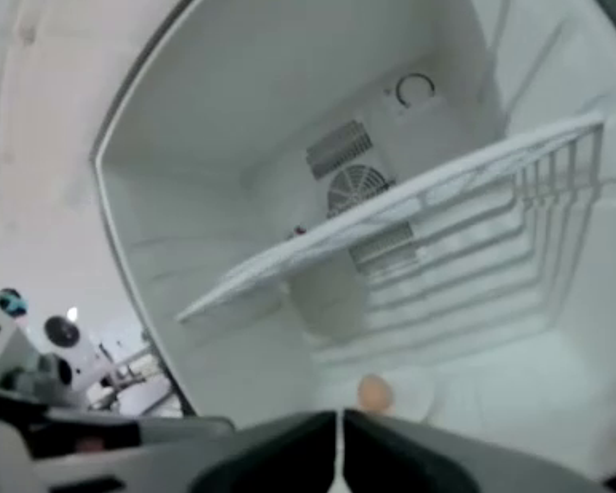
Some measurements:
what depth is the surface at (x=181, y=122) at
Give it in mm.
About 241 millimeters.
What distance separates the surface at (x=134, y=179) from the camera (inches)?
About 10.1 inches.
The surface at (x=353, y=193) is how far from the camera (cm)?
About 30.4 centimeters.
